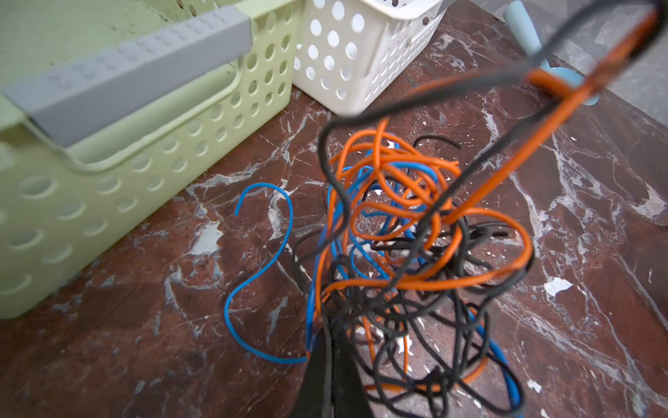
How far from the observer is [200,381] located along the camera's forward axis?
0.106 m

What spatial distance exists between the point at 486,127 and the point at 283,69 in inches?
8.46

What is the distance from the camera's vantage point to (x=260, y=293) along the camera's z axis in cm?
12.8

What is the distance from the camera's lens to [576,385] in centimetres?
14.1

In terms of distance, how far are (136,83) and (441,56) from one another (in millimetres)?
336

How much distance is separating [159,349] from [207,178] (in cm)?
9.1

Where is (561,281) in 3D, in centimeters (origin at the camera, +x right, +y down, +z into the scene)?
(17.1, 5.1, 17.5)

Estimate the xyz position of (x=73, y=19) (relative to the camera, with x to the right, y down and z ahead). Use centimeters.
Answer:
(-20.9, -14.2, 18.8)

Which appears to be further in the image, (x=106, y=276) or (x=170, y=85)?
(x=106, y=276)

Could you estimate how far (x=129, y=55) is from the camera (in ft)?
0.241

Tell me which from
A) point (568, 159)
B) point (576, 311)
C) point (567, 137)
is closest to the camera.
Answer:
point (576, 311)

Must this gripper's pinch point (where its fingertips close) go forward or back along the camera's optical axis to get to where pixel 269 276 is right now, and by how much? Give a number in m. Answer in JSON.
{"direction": "forward", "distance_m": 0.037}

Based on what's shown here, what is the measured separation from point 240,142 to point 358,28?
10.5cm

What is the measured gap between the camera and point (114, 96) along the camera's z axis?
7.3cm

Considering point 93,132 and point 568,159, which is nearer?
point 93,132

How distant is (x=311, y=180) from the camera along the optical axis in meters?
0.169

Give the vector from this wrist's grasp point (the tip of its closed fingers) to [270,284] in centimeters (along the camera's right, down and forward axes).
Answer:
(-3.5, -1.1, 3.6)

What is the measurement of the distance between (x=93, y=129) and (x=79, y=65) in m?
0.017

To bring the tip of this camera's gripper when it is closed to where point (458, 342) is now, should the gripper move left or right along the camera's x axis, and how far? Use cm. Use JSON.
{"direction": "right", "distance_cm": 4.4}

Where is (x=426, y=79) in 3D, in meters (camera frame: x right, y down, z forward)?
(0.107, -0.136, 0.267)

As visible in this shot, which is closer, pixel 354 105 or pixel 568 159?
pixel 354 105

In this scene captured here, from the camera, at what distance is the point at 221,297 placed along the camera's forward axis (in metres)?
0.123

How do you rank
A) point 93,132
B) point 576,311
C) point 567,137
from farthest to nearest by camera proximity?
point 567,137 → point 576,311 → point 93,132

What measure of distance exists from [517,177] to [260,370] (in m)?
0.255

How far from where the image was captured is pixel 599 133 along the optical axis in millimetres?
296

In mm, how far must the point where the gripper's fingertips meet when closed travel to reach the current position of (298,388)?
39

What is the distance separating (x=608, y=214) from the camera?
224 millimetres
